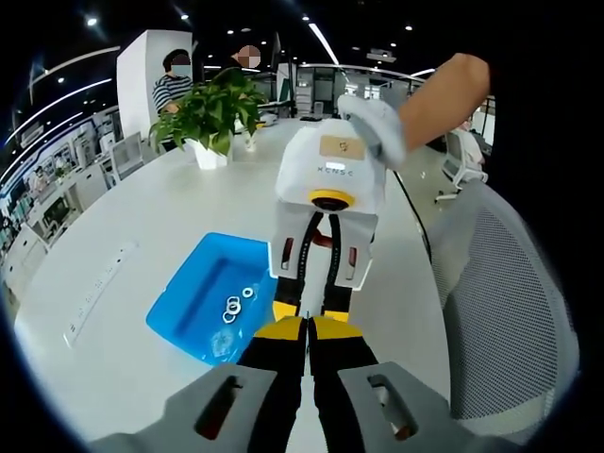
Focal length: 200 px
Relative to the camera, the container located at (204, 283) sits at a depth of 25.6 cm.
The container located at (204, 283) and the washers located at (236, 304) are 6.5 cm apart.
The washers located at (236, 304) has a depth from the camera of 23.3 cm.
